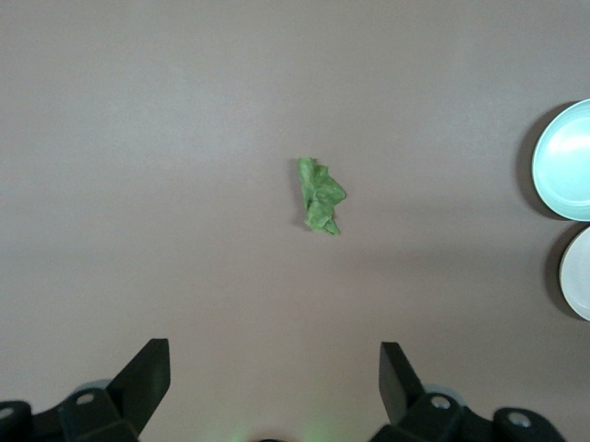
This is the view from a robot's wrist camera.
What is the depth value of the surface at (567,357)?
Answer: 26.1 in from the camera.
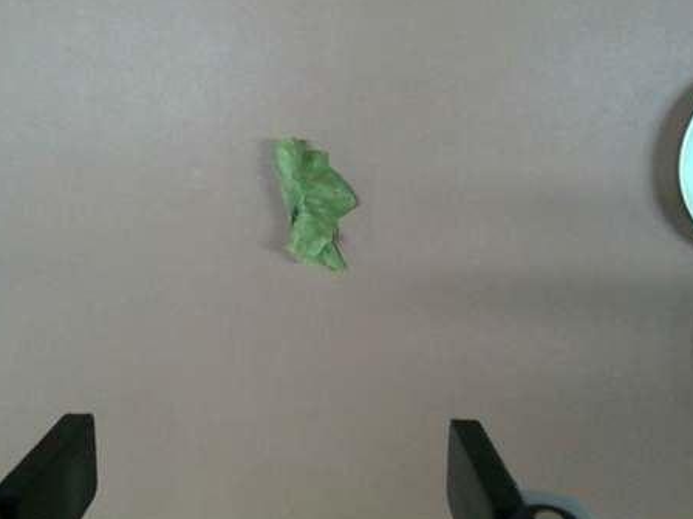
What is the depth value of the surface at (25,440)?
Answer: 26.4 in from the camera.
